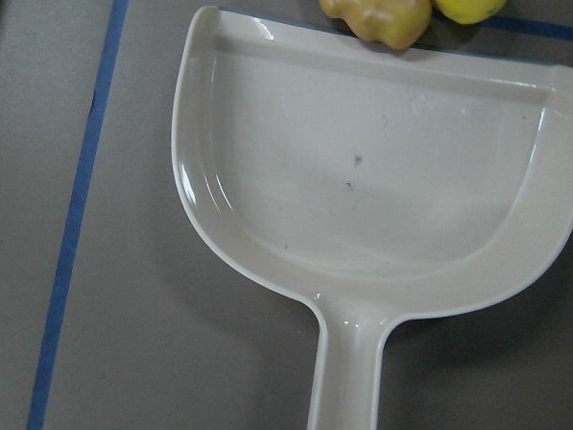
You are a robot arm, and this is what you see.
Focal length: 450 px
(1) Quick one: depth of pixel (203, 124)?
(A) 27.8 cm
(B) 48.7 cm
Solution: (A)
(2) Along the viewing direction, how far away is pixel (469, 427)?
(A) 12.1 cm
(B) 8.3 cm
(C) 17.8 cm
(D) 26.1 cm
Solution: (D)
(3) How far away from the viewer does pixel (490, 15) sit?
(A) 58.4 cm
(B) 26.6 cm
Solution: (B)
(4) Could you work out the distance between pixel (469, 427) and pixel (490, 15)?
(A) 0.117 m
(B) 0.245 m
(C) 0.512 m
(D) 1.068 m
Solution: (B)
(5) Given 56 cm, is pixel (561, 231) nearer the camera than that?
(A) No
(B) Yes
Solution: (B)
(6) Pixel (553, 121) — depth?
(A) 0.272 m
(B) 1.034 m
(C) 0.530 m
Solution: (A)
